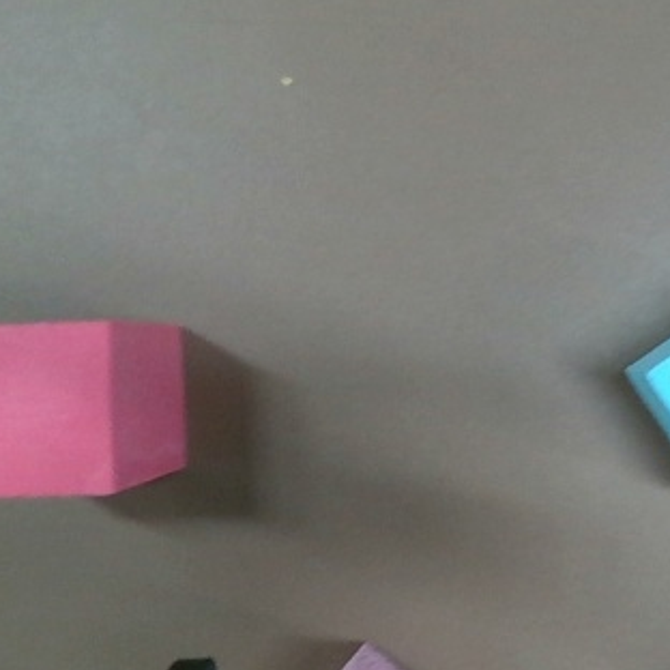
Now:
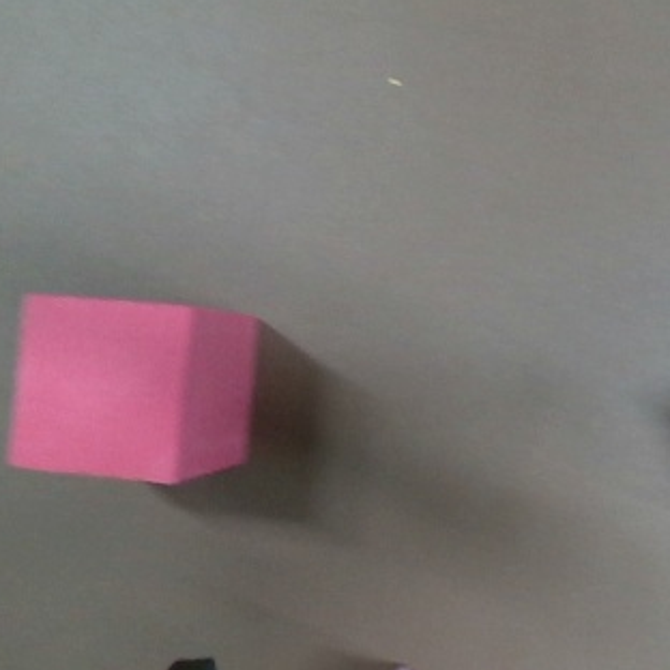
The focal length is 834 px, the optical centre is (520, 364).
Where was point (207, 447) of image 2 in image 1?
[143, 456]
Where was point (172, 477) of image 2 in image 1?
[112, 489]
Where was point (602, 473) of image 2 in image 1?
[532, 435]
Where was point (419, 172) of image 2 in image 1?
[322, 166]
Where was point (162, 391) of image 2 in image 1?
[90, 406]
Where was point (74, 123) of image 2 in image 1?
out of view
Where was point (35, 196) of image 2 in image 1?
out of view
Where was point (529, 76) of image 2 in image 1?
[417, 61]
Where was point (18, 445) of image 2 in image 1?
out of view
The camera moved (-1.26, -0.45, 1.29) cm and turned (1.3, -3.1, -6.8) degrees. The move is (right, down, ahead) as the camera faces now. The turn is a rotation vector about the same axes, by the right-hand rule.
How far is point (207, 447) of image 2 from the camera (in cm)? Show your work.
Match in image 1: (143, 456)
Lens distortion: small
Without the rotation = (143, 456) rotated by (-1.3, 3.1, 6.8) degrees = (186, 431)
Shift in x = 186 - 207 = -21 px
Pixels from centre = 186 - 520 = -334 px
Depth = (focal length * move right - pixels from centre * move ahead) / shift = (834 * (-1.26) - (-334) * 1.29) / (-21) = (-1050.84 - (-430.86)) / (-21) = -619.98 / (-21) = 29.5 cm
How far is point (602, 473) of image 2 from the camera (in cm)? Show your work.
Match in image 1: (532, 435)
Lens distortion: small
Without the rotation = (532, 435) rotated by (-1.3, 3.1, 6.8) degrees = (568, 458)
Shift in x = 568 - 602 = -34 px
Pixels from centre = 568 - 520 = 48 px
Depth = (focal length * move right - pixels from centre * move ahead) / shift = (834 * (-1.26) - 48 * 1.29) / (-34) = (-1050.84 - 61.92) / (-34) = -1112.76 / (-34) = 32.7 cm
